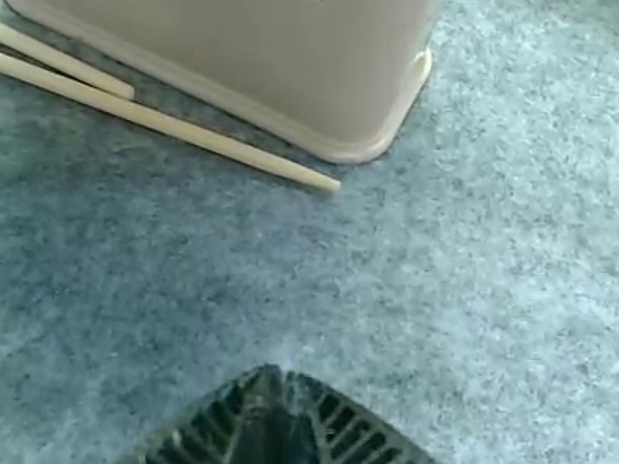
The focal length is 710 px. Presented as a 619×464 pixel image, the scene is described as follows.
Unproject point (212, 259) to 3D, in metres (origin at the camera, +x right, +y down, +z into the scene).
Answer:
(-0.028, 0.008, 0.203)

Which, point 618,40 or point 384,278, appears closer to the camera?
point 384,278

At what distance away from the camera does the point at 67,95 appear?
0.736 ft

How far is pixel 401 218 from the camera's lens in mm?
223

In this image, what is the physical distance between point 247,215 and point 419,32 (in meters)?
0.073

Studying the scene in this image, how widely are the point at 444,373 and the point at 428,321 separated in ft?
0.053

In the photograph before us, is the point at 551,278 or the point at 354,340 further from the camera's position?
the point at 551,278

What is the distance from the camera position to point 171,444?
106 millimetres

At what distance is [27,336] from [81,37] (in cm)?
10.9

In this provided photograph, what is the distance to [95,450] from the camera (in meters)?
0.170

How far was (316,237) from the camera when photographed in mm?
213

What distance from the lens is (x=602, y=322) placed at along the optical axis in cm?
21.4

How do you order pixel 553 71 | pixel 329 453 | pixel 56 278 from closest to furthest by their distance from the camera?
pixel 329 453
pixel 56 278
pixel 553 71

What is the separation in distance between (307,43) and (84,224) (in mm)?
82

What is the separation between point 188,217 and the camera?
0.688ft

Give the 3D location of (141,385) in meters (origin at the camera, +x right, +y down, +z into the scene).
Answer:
(-0.042, 0.039, 0.180)

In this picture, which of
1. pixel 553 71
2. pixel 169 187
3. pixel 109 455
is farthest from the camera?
pixel 553 71

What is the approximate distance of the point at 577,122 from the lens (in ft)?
0.859

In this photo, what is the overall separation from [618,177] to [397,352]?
113mm

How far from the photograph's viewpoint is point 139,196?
21.1cm

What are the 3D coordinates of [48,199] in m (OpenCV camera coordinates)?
(-0.074, -0.009, 0.205)

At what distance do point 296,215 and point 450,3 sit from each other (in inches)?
5.00

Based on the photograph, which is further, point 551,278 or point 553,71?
point 553,71
